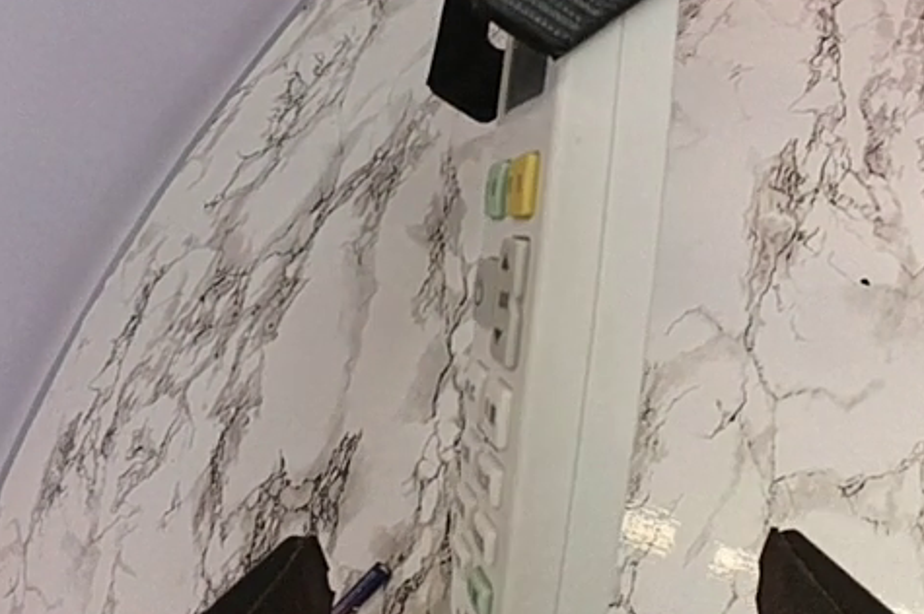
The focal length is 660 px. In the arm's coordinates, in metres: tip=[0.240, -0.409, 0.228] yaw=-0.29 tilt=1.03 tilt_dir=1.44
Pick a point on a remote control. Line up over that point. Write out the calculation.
Remote control: pixel (572, 395)
Going straight down, the gripper lands at: (542, 573)
Offset right in the image ≈ 0.010 m
Offset up in the image ≈ 0.023 m
Image right, in the arm's axes = (cos(yaw), sin(yaw)) = (cos(-0.29), sin(-0.29)) = (0.958, -0.286)
Image up, in the arm's axes = (-sin(yaw), cos(yaw)) = (0.286, 0.958)
Move = offset right × image right + offset up × image up = 0.010 × (0.958, -0.286) + 0.023 × (0.286, 0.958) = (0.016, 0.019) m
New position = tip + move = (0.240, -0.409) + (0.016, 0.019) = (0.256, -0.390) m
Distance to move = √(0.016² + 0.019²) = 0.025 m
Lined up already (within 0.02 m)? 0.025 ≥ 0.02, so no
